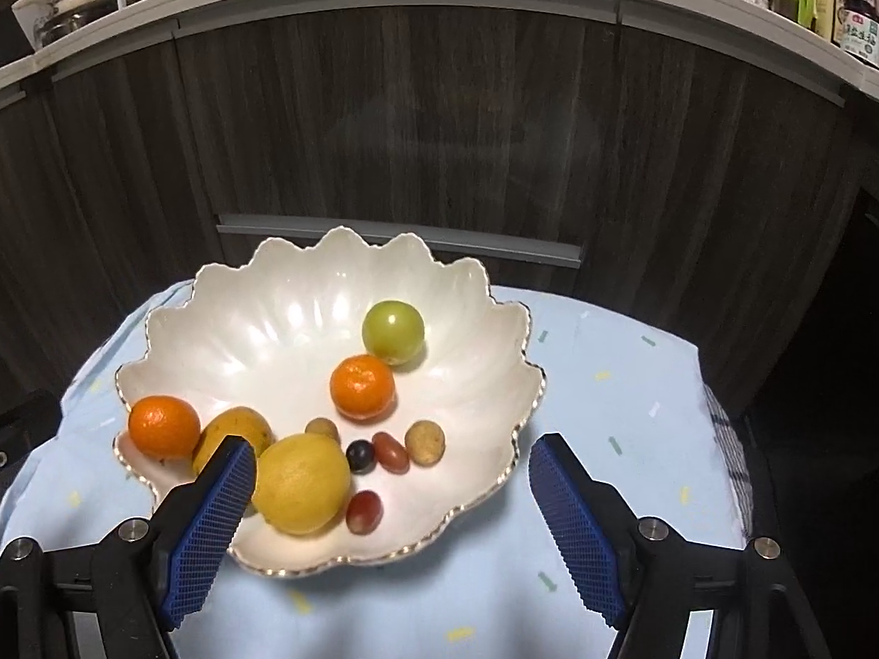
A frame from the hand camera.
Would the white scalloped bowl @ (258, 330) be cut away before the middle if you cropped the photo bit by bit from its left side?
Yes
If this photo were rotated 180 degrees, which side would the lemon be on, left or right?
Right
